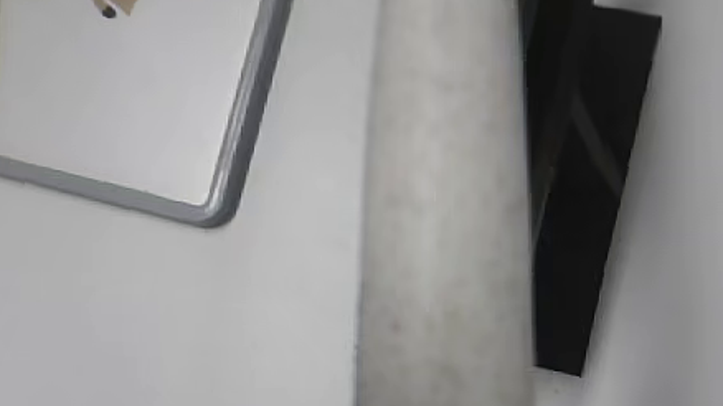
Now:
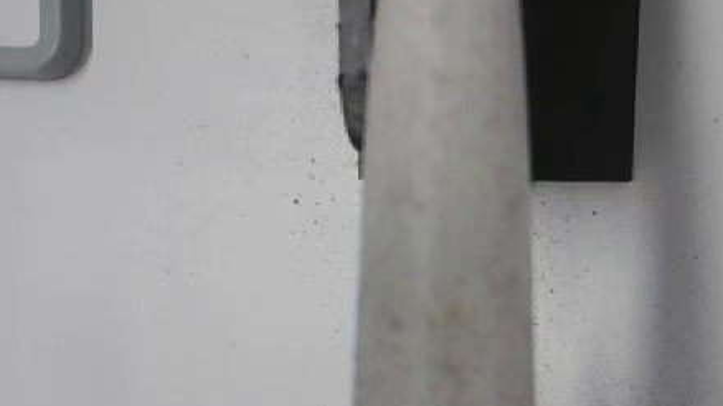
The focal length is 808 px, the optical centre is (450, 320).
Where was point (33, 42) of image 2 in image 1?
[202, 203]
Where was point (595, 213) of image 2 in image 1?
[555, 392]
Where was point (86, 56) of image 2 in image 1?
[231, 216]
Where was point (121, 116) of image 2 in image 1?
[245, 262]
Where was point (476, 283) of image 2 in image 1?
moved
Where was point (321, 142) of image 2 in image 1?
hidden
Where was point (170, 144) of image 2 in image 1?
[275, 287]
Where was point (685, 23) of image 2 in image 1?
[632, 285]
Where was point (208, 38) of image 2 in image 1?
[319, 225]
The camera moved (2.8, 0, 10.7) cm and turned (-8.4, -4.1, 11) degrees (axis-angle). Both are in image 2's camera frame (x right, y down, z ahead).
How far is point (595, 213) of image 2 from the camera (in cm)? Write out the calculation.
Same point in image 1: (555, 392)
Lens distortion: small
Without the rotation = (555, 392) rotated by (8.4, 4.1, -11) degrees = (615, 247)
Disparity in y = 247 - 213 = 34 px
Pixels from centre = 247 - 320 = -73 px
Depth = (focal length · move down - pixels from centre · move ahead) / disparity = (808 · 0 - (-73) · 10.7) / 34 = (0 - (-781.1)) / 34 = 781.1 / 34 = 23.0 cm
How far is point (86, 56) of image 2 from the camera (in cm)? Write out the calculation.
Same point in image 1: (231, 216)
Lens distortion: small
Without the rotation = (231, 216) rotated by (8.4, 4.1, -11) degrees = (260, 135)
Disparity in x = 260 - 86 = 174 px
Pixels from centre = 260 - 450 = -190 px
Depth = (focal length · move right - pixels from centre · move ahead) / disparity = (808 · 2.8 - (-190) · 10.7) / 174 = (2262.4 - (-2033)) / 174 = 4295.4 / 174 = 24.7 cm
